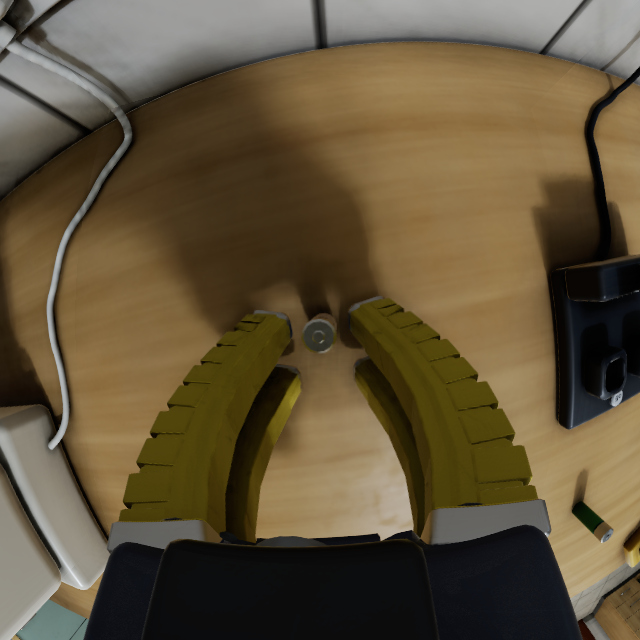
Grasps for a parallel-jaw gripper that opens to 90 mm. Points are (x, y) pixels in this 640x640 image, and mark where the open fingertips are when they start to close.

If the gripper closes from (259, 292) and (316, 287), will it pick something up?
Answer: No

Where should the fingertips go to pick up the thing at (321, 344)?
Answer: [[288, 314], [354, 345]]

